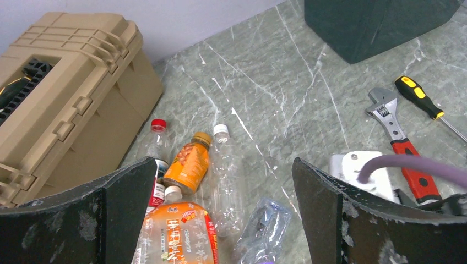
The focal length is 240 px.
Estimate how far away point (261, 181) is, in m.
0.439
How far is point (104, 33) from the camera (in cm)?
41.3
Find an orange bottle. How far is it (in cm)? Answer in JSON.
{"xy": [184, 175], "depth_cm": 41.4}
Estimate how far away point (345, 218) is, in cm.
8.0
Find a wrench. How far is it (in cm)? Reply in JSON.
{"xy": [381, 111], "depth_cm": 44.9}
